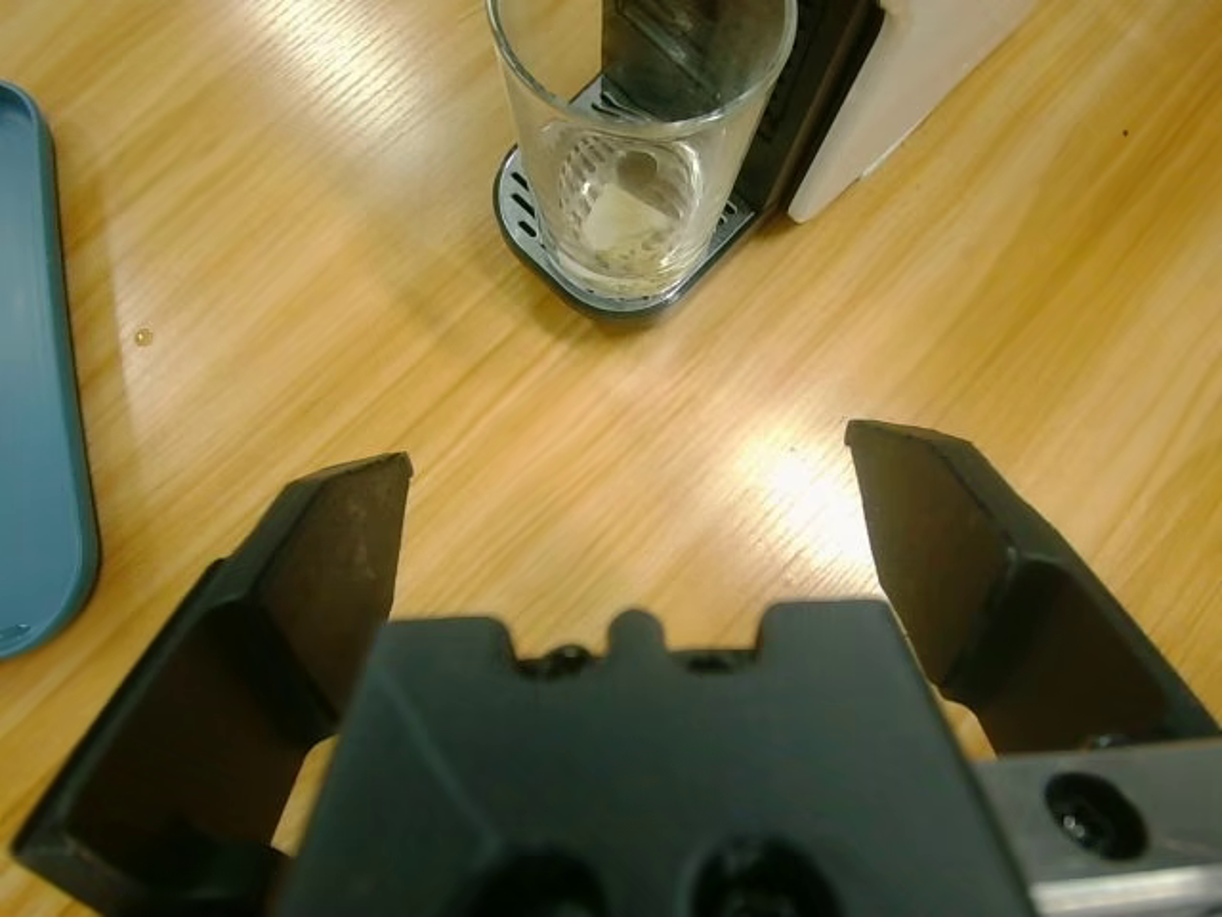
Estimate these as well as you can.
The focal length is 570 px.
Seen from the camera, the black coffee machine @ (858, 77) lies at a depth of 0.164 m.
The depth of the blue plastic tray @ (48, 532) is 0.204 m.
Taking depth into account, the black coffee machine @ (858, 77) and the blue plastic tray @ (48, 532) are 0.314 m apart.
